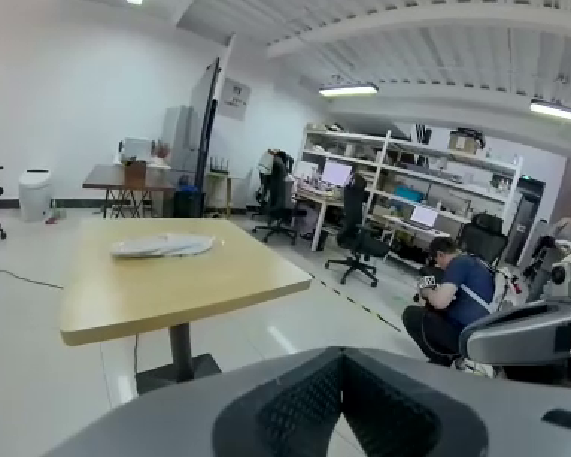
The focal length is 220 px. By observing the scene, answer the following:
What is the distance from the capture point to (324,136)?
14.928ft

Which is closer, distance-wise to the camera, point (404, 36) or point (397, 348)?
point (397, 348)

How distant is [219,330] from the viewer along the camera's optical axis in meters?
1.403

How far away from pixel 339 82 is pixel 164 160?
11.202 ft

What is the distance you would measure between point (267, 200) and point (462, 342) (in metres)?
3.082

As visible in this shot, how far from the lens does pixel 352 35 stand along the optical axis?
7.083 ft

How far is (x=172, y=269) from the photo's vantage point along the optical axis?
58.1 cm

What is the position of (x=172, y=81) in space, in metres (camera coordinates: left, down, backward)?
(1.738, -2.117, -2.960)

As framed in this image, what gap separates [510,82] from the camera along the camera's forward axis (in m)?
1.639

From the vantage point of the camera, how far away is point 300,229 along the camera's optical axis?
11.265ft

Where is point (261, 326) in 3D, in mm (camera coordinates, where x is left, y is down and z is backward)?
(183, 674, -1512)

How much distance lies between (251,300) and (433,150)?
3.299 m

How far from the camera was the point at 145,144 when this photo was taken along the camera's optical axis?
2372mm

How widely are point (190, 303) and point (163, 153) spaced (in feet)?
8.387

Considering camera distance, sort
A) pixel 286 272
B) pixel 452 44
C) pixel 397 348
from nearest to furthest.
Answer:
1. pixel 286 272
2. pixel 397 348
3. pixel 452 44

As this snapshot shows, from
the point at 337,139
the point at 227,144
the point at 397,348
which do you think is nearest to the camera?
the point at 397,348

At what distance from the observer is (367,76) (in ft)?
10.903

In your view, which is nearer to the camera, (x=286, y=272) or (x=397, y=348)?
(x=286, y=272)

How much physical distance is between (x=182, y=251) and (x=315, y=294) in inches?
61.80

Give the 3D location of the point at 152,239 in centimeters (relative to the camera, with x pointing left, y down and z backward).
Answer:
(39.9, 3.0, -65.8)

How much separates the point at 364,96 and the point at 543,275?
14.099ft

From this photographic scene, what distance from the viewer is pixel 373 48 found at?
2445 mm

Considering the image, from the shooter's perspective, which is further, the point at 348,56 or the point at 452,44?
the point at 348,56
